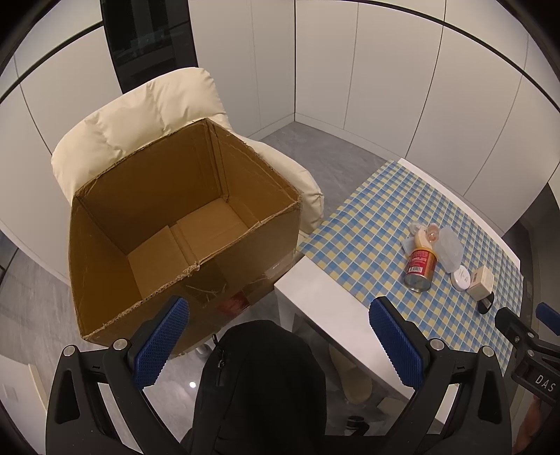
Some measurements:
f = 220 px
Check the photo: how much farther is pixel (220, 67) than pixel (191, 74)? 37.7 cm
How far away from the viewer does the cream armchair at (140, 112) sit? 41.0 cm
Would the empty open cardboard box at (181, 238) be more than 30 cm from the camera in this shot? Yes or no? yes
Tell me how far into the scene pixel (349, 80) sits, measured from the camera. 101.2 cm
